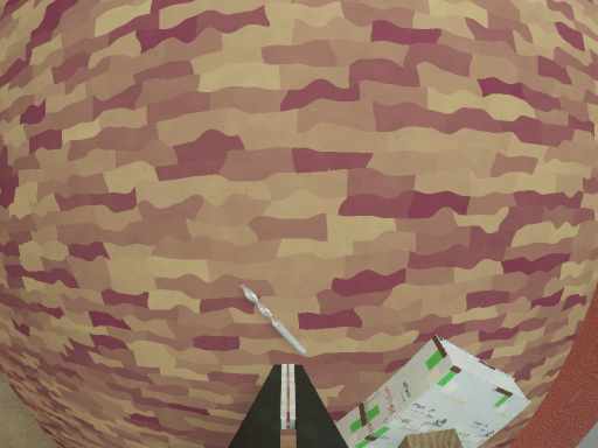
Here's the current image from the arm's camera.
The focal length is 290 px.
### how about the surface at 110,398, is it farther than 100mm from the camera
yes

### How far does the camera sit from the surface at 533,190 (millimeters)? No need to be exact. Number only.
152

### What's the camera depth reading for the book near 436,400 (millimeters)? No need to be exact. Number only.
158

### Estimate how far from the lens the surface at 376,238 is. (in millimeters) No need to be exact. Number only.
163

